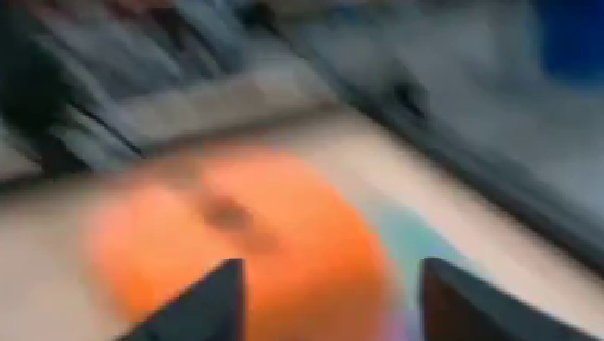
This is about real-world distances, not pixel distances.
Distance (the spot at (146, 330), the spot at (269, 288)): 0.05m
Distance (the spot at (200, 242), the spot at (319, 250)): 0.03m
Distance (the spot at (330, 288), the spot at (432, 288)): 0.04m
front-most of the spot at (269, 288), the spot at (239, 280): the spot at (239, 280)
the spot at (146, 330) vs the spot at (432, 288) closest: the spot at (146, 330)
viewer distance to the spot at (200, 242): 0.13m
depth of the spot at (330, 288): 0.13m
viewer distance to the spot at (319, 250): 0.13m
